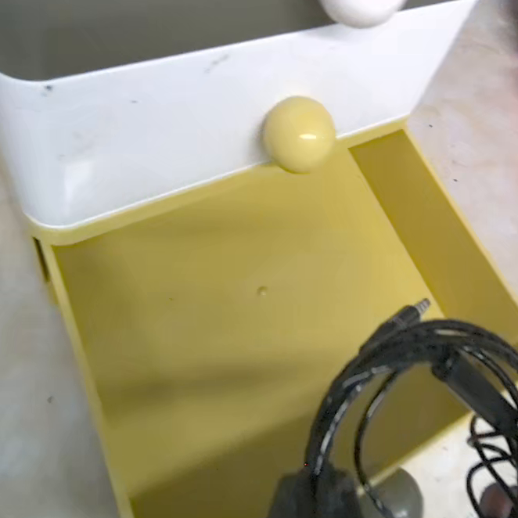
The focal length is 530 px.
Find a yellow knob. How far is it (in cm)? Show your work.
Pixel: (297, 124)
Endpoints: (264, 134), (335, 134)
Apparent span = 335 - 264 = 71 px
True span ~ 2.7 cm
Distance from the camera = focal length * true span / apparent span = 530 * 2.7 / 71 = 20.2 cm
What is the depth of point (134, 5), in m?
0.138
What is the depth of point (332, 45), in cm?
19.2
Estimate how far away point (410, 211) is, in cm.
30.7
